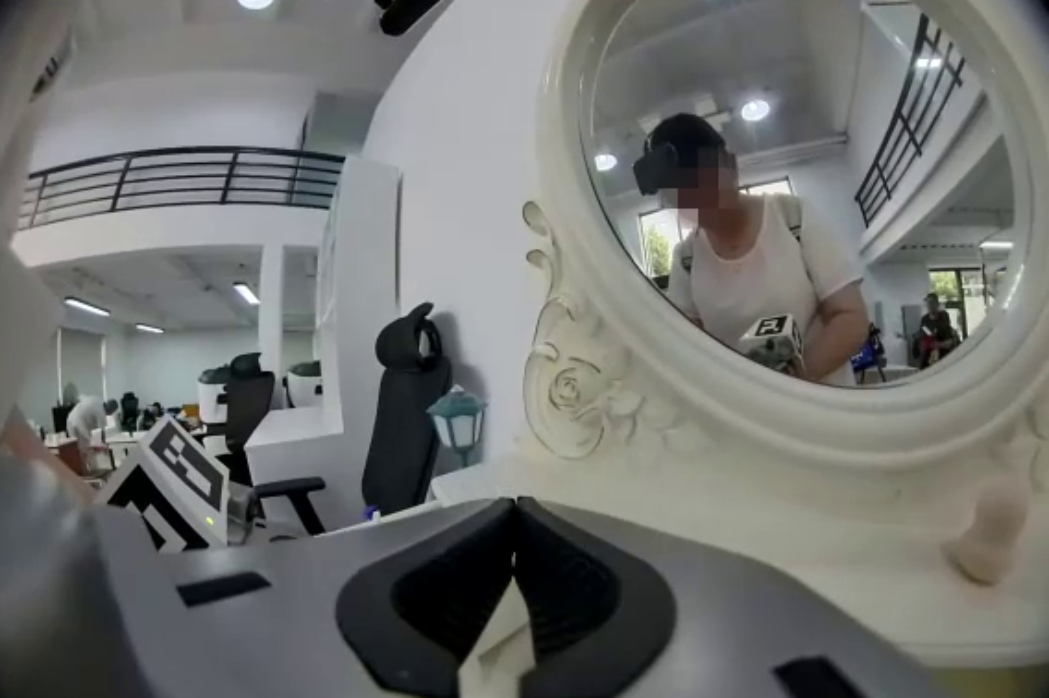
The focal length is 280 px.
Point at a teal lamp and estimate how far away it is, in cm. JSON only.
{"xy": [457, 414], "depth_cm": 34.5}
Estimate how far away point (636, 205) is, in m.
0.26
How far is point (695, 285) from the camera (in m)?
0.22
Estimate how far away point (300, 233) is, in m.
2.42
